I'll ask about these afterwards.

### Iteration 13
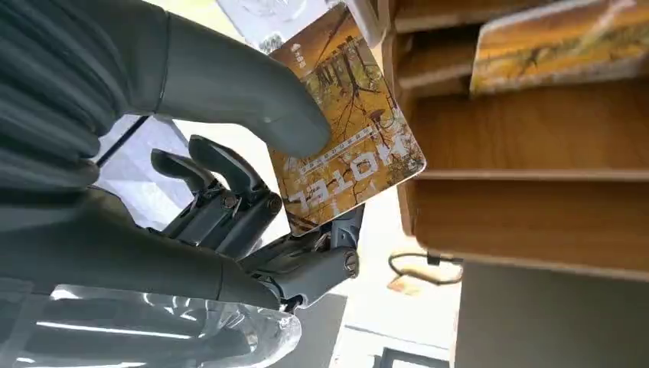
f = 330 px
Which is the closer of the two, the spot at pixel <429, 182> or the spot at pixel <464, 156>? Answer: the spot at pixel <464, 156>
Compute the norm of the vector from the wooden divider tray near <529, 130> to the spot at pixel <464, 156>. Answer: about 1.1 inches
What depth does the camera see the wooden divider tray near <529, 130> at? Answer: about 5.3 inches
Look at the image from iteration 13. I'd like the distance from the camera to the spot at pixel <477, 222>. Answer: about 5.7 inches

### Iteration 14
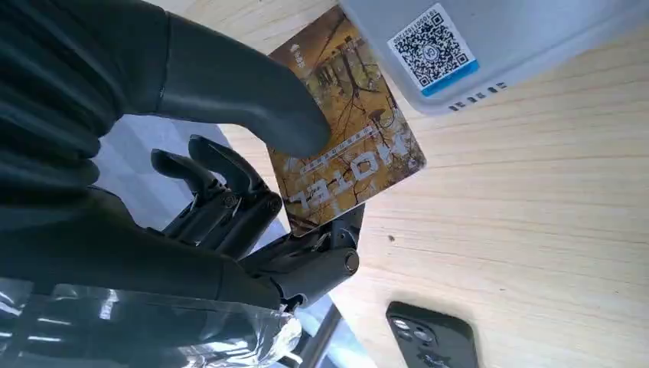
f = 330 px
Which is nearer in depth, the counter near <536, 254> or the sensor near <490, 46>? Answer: the sensor
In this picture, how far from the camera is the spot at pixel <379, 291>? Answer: about 12.2 inches
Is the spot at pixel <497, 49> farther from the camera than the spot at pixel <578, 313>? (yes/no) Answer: no

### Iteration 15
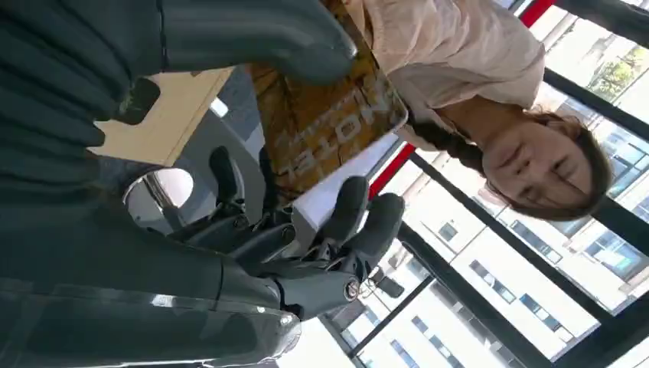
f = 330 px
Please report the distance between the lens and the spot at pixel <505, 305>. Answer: about 109.5 inches
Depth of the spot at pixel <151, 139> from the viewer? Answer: about 21.7 inches
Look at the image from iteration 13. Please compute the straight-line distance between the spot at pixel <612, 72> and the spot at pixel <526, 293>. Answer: about 7.0 inches
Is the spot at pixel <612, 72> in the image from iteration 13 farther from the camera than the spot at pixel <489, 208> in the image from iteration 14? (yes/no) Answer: no

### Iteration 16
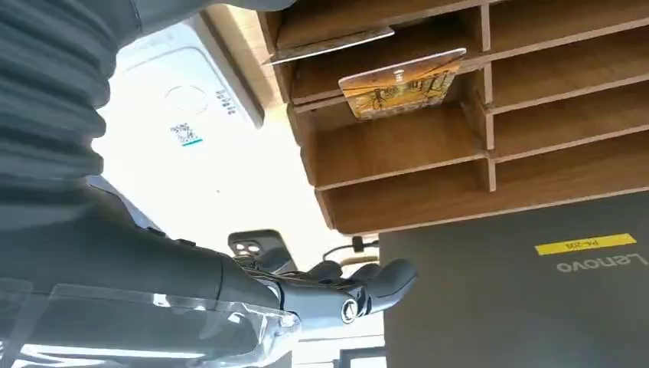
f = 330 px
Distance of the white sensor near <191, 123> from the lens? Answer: about 11.0 inches
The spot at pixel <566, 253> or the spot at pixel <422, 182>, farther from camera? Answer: the spot at pixel <566, 253>
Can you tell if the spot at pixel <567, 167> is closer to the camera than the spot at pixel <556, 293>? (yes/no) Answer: yes
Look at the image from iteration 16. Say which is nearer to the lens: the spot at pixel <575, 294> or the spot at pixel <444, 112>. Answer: the spot at pixel <444, 112>
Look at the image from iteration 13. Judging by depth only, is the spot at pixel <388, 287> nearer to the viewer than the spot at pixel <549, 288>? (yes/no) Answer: no
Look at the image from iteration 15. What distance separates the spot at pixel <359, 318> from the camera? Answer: about 134.4 inches
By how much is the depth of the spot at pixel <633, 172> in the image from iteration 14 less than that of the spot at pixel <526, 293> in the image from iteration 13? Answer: 4.8 inches
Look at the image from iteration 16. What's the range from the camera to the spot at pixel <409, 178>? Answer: about 8.8 inches
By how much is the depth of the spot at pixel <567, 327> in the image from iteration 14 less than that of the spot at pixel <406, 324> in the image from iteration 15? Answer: 115.7 inches
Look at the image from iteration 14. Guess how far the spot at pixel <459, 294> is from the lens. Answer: about 9.9 inches
